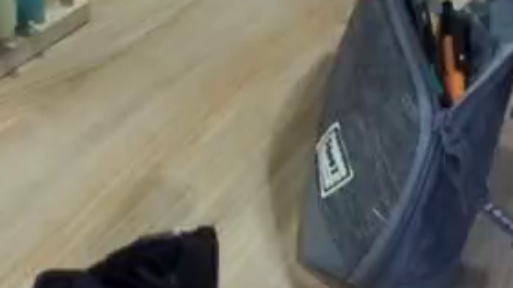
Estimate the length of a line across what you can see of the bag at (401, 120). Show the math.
Real size ≈ 9.4 cm
Endpoints: (324, 95), (494, 150)
Size in pixels = √((494 - 324)² + (150 - 95)²) = 179 px
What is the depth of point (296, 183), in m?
0.380
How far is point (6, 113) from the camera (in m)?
0.387
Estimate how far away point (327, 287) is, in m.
0.336
